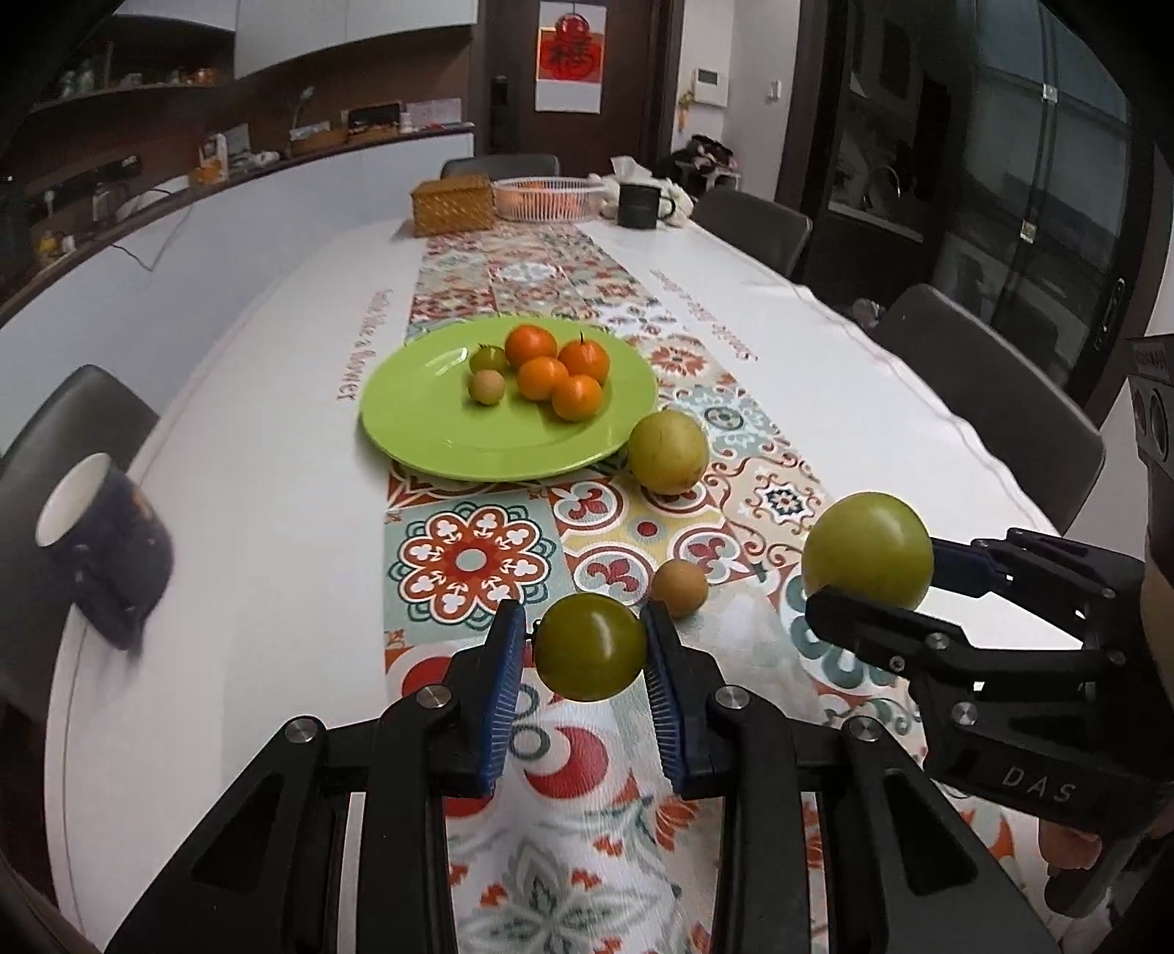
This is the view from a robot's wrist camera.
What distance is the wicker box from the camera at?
0.696 meters
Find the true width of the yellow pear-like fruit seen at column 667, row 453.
0.048 meters
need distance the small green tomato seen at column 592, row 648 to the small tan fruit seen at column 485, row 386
0.248 meters
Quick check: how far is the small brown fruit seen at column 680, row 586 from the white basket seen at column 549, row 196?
0.846 meters
